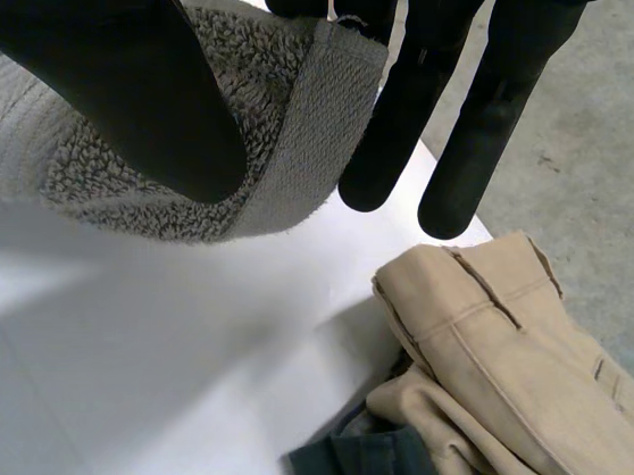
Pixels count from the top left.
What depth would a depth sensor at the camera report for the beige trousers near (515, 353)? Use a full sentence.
Measured from the camera, the beige trousers near (515, 353) is 20cm away.
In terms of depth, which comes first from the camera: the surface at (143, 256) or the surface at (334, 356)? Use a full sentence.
In this photo, of the surface at (143, 256) and the surface at (334, 356), the one closer to the camera is the surface at (143, 256).
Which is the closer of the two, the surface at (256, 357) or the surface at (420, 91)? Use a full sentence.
Of the surface at (256, 357) and the surface at (420, 91), the camera is closer to the surface at (420, 91).
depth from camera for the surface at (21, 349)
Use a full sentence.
The distance from the camera to the surface at (21, 349) is 16cm.
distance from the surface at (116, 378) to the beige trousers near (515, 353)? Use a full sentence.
The distance of the surface at (116, 378) from the beige trousers near (515, 353) is about 17cm.
